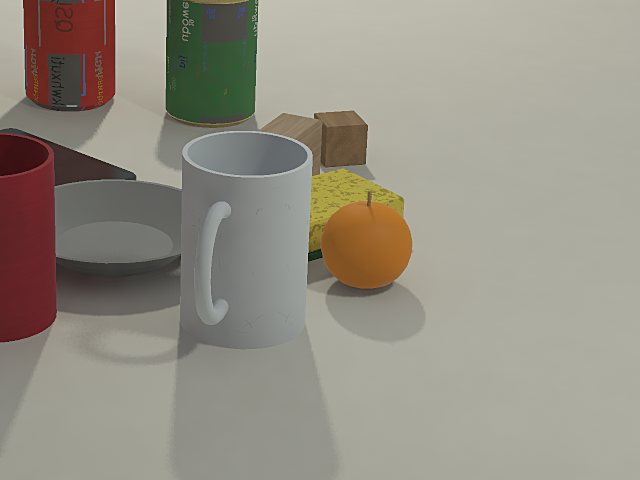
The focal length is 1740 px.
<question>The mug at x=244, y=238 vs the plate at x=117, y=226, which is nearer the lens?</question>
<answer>the mug</answer>
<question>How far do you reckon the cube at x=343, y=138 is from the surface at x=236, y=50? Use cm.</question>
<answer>12 centimeters</answer>
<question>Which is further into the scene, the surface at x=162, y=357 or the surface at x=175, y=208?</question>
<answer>the surface at x=175, y=208</answer>
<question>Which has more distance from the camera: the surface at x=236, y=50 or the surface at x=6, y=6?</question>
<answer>the surface at x=6, y=6</answer>
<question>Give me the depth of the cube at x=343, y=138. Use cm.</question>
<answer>134 centimeters</answer>
